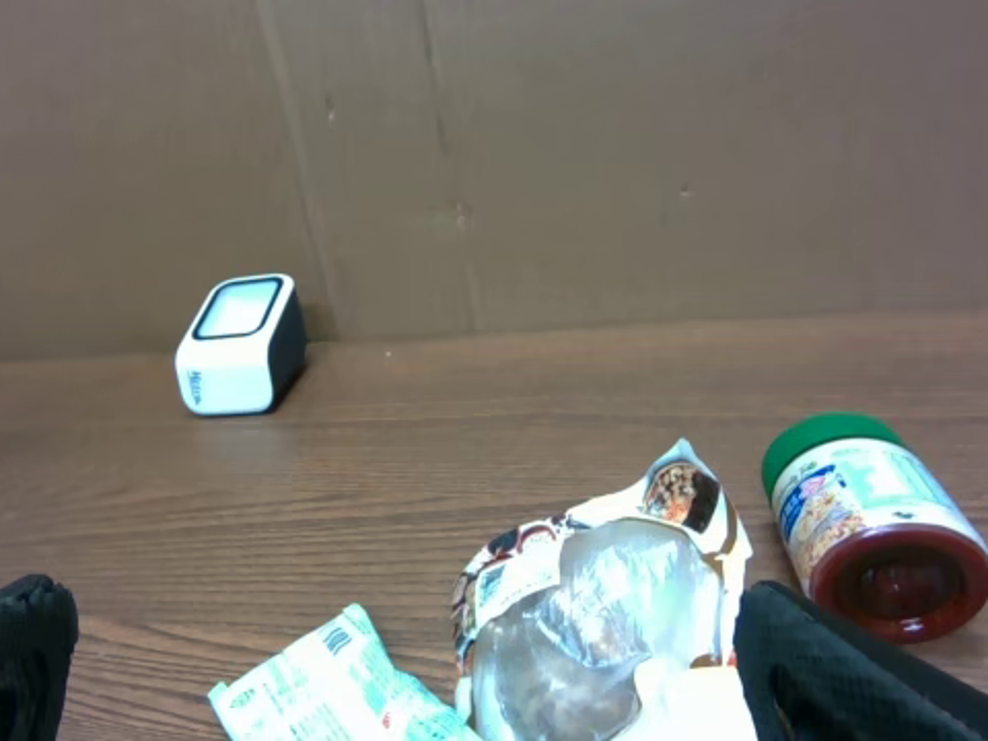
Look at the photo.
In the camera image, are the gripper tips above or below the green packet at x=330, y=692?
Above
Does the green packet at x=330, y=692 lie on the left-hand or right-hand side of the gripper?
Left
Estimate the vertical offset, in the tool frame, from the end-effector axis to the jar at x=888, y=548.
Down by 10 centimetres
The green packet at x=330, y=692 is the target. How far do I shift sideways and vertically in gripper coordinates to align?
Left by 4 centimetres, down by 17 centimetres
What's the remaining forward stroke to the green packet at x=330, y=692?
~13 centimetres
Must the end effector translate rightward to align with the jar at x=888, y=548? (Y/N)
Y
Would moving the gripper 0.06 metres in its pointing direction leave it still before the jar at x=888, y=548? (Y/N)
Y
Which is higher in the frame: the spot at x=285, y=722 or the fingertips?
The fingertips
